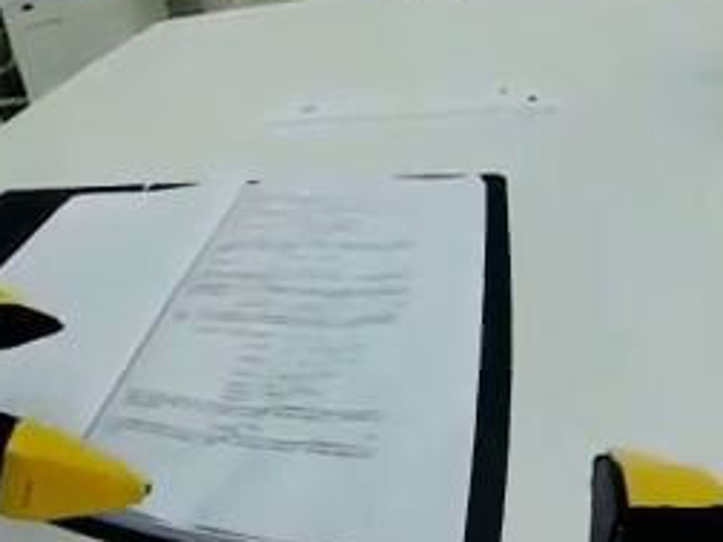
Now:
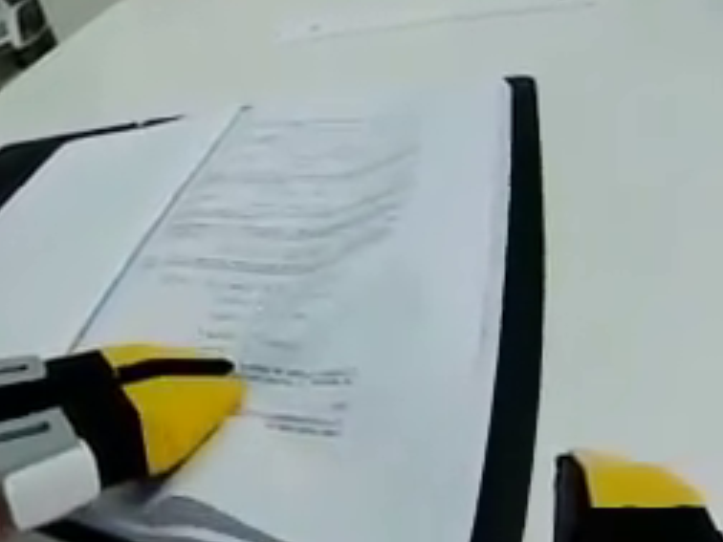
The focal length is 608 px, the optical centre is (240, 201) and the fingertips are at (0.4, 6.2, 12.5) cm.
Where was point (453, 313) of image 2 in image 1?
[442, 365]
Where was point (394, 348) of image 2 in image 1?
[395, 391]
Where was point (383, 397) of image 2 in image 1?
[386, 427]
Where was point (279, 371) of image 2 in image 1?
[299, 407]
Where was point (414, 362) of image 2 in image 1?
[411, 402]
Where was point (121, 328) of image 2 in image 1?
[161, 370]
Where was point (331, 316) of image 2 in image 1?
[344, 364]
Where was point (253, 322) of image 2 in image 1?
[277, 366]
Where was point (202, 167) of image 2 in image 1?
[217, 234]
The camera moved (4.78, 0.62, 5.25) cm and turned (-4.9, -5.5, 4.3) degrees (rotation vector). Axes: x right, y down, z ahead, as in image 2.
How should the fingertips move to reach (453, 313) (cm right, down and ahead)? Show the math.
Same point in image 1: (442, 365)
Lens distortion: too large to triangulate
Estimated depth ~ 20.8 cm
Right of the camera ~ 7.7 cm
Down from the camera ~ 4.0 cm
From the fingertips = (right, down, depth) - fingertips = (7.7, 4.0, 20.8) - (0.4, 6.2, 12.5) = (7.3, -2.2, 8.3) cm
Would closing now pinch that exact spot? no
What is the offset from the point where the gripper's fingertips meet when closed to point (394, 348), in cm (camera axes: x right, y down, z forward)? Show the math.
Same point in image 1: (395, 391)
Lens distortion: too large to triangulate
Estimated depth ~ 20.4 cm
Right of the camera ~ 5.4 cm
Down from the camera ~ 5.2 cm
From the fingertips = (right, down, depth) - fingertips = (5.4, 5.2, 20.4) - (0.4, 6.2, 12.5) = (5.0, -1.0, 7.9) cm
Would closing now pinch that exact spot? no
